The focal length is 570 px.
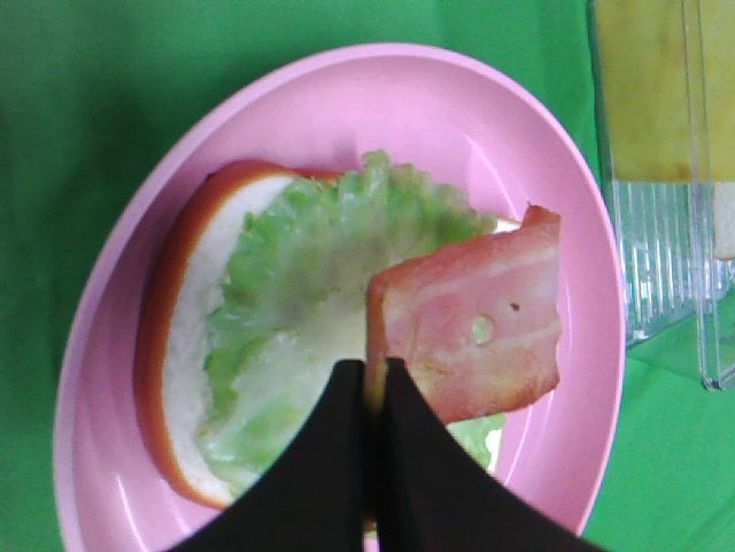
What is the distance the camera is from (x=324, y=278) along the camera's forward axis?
0.515ft

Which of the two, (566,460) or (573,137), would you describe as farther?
(573,137)

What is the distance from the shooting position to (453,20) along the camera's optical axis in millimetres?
218

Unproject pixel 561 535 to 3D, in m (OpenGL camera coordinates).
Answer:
(0.021, -0.030, -0.061)

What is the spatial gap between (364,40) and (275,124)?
58 mm

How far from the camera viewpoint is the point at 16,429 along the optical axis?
141mm

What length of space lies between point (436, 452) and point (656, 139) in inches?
8.71

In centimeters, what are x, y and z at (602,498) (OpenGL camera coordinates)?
(12.0, -12.5, -29.0)

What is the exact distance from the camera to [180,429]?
0.463ft

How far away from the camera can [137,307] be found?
145mm

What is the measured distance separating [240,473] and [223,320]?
0.134 feet

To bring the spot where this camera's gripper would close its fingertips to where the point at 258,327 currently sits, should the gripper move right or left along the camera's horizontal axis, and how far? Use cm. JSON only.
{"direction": "left", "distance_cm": 2.8}

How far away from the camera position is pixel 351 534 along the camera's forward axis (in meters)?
0.063

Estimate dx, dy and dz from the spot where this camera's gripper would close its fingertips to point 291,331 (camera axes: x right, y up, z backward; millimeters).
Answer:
(-20, 10, -32)

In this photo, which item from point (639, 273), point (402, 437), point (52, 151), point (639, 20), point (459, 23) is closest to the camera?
point (402, 437)

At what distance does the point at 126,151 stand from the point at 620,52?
0.218m

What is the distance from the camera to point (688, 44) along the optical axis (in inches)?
9.15

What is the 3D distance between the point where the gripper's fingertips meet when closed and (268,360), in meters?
0.039

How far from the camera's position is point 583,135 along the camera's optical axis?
0.269 metres

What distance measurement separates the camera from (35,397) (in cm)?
14.3

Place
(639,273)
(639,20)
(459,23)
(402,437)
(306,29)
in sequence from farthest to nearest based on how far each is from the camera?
(639,273) → (639,20) → (459,23) → (306,29) → (402,437)

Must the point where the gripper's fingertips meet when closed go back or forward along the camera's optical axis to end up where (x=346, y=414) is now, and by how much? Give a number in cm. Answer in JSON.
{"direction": "back", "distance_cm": 2.9}

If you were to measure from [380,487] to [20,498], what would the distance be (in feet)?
0.336

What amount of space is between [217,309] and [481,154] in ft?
0.384

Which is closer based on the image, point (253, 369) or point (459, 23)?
point (253, 369)

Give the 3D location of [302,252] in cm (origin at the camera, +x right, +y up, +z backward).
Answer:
(-1.7, 0.0, -15.3)
